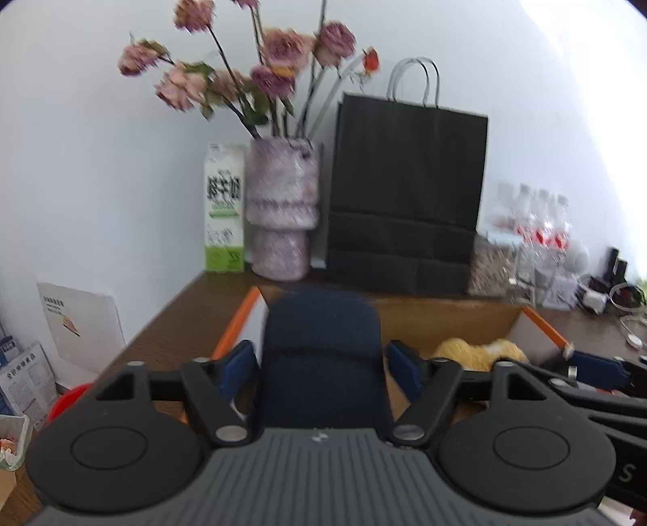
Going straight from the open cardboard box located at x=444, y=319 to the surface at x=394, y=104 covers 34.9 cm.
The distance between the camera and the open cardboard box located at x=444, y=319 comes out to 32.8 cm.
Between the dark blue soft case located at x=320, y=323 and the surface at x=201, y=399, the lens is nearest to the surface at x=201, y=399.
